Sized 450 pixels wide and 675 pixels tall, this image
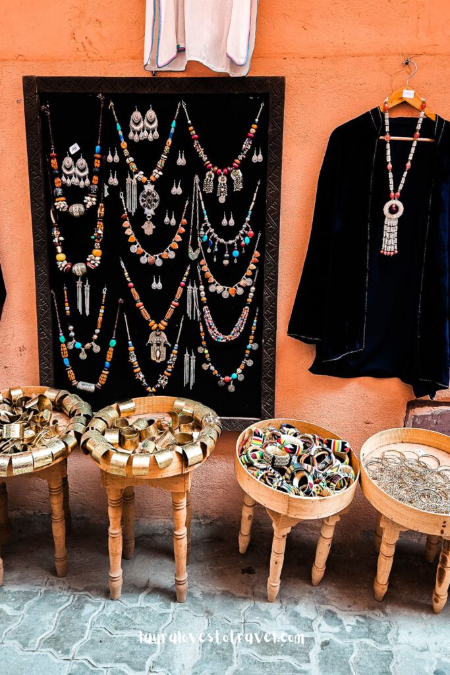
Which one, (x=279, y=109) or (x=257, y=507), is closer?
(x=279, y=109)

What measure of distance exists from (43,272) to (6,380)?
23.8 inches

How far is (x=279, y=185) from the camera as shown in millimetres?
2211

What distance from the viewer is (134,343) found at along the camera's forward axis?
95.4 inches

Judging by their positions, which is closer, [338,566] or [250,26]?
[250,26]

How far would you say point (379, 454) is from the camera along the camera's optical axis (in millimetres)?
2271

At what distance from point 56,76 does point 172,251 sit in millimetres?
877

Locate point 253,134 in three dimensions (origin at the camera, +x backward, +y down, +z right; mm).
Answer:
(-2174, -859, 123)

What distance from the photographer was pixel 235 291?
2332 millimetres

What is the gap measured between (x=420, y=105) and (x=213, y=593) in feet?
7.26

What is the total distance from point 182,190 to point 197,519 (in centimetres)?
164

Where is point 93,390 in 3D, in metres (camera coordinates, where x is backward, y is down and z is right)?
(-2.46, 0.25, -0.63)

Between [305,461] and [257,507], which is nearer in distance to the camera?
[305,461]

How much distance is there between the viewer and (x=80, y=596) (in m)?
2.19

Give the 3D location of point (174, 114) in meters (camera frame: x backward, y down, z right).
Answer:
(-2.18, -0.95, -0.21)

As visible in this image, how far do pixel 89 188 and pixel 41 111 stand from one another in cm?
37

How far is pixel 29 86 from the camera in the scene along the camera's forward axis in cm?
219

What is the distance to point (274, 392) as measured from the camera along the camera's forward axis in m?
2.43

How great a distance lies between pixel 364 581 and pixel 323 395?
0.85 meters

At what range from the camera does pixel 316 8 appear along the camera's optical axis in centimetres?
208

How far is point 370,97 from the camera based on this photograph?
7.02 ft
